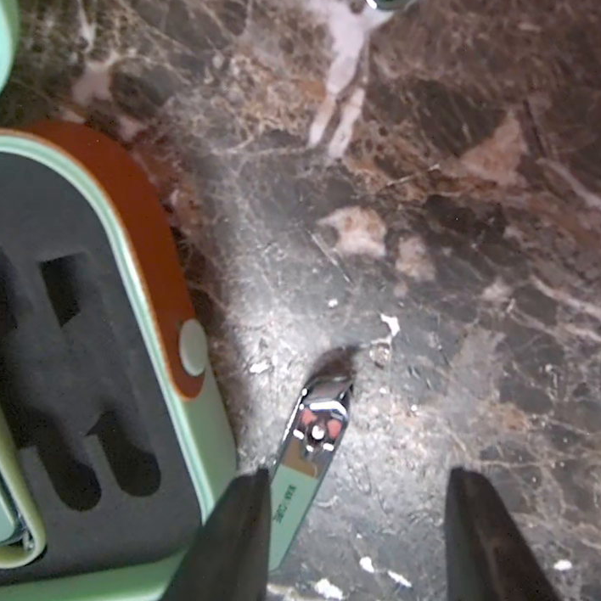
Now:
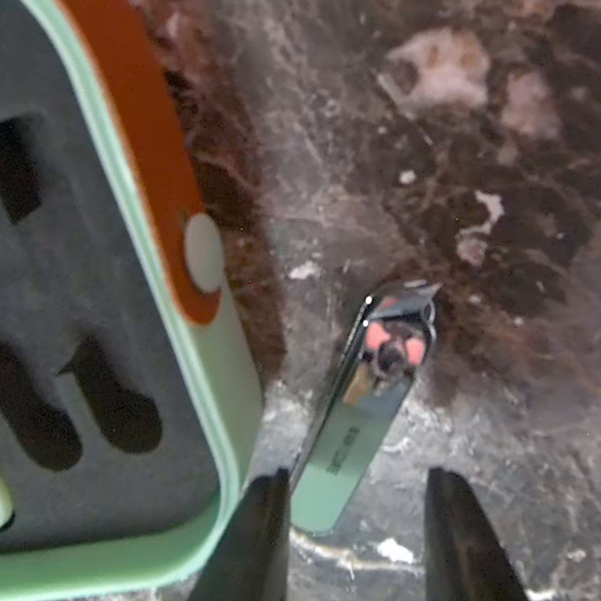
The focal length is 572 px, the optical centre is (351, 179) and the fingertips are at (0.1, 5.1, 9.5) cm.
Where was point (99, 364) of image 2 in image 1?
[116, 428]
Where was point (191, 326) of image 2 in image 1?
[182, 399]
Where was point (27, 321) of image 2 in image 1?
[64, 395]
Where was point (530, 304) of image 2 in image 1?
[422, 395]
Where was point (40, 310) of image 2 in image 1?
[74, 387]
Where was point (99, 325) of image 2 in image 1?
[117, 398]
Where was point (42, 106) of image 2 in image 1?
[86, 248]
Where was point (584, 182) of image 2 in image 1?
[454, 310]
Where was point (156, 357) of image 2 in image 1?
[157, 422]
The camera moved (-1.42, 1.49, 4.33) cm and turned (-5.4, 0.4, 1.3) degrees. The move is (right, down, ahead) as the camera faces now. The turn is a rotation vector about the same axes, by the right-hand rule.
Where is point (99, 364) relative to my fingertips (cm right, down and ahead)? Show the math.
Same point in image 1: (116, 428)
Lens distortion: small, but non-square pixels can throw off triangulation
Depth by eye ≈ 10.0 cm
Right of the camera ≈ -4.4 cm
Down from the camera ≈ 3.0 cm
From the fingertips = (right, down, depth) − fingertips = (-4.4, 3.0, 10.0) − (0.1, 5.1, 9.5) = (-4.5, -2.1, 0.5) cm
Would the fingertips close on that exact spot? maybe
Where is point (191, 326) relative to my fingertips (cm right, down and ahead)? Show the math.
Same point in image 1: (182, 399)
Lens distortion: small, but non-square pixels can throw off triangulation
Depth by eye ≈ 8.4 cm
Right of the camera ≈ -2.4 cm
Down from the camera ≈ 2.0 cm
From the fingertips = (right, down, depth) − fingertips = (-2.4, 2.0, 8.4) − (0.1, 5.1, 9.5) = (-2.5, -3.1, -1.1) cm
Would the fingertips close on that exact spot? no
